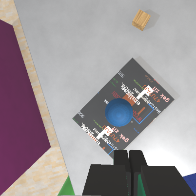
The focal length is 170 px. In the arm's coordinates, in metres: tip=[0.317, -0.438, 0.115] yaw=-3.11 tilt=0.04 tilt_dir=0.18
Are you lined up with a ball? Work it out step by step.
Ball: at (118, 112)
Spot straight below the gripper: (123, 111)
Error right in the image ≈ -0.009 m
Error up in the image ≈ -0.002 m
Image right, in the arm's axes = (cos(yaw), sin(yaw)) = (cos(-3.11), sin(-3.11)) = (-1.000, -0.032)
Image up, in the arm's axes = (-sin(yaw), cos(yaw)) = (0.032, -1.000)
Move = error right × image right + error up × image up = -0.009 × (-1.000, -0.032) + (-0.002) × (0.032, -1.000) = (0.009, 0.002) m
New position = tip + move = (0.317, -0.438) + (0.009, 0.002) = (0.326, -0.436) m
Distance to move = √(0.009² + 0.002²) = 0.009 m
Lined up (within 0.02 m)? 0.009 < 0.02, so yes
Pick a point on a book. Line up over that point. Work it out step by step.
Book: at (140, 99)
Spot straight below the gripper: (123, 111)
Error right in the image ≈ 0.038 m
Error up in the image ≈ 0.017 m
Image right, in the arm's axes = (cos(yaw), sin(yaw)) = (cos(-3.11), sin(-3.11)) = (-1.000, -0.032)
Image up, in the arm's axes = (-sin(yaw), cos(yaw)) = (0.032, -1.000)
Move = error right × image right + error up × image up = 0.038 × (-1.000, -0.032) + 0.017 × (0.032, -1.000) = (-0.037, -0.018) m
New position = tip + move = (0.317, -0.438) + (-0.037, -0.018) = (0.280, -0.456) m
Distance to move = √((-0.037)² + (-0.018)²) = 0.041 m
Lined up before the move (within 0.02 m)? 0.041 ≥ 0.02, so no
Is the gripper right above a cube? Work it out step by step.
Cube: at (141, 20)
Spot straight below the gripper: (123, 111)
Error right in the image ≈ 0.032 m
Error up in the image ≈ 0.184 m
Image right, in the arm's axes = (cos(yaw), sin(yaw)) = (cos(-3.11), sin(-3.11)) = (-1.000, -0.032)
Image up, in the arm's axes = (-sin(yaw), cos(yaw)) = (0.032, -1.000)
Move = error right × image right + error up × image up = 0.032 × (-1.000, -0.032) + 0.184 × (0.032, -1.000) = (-0.026, -0.185) m
New position = tip + move = (0.317, -0.438) + (-0.026, -0.185) = (0.291, -0.623) m
Distance to move = √((-0.026)² + (-0.185)²) = 0.187 m
Lined up (within 0.02 m)? 0.187 ≥ 0.02, so no
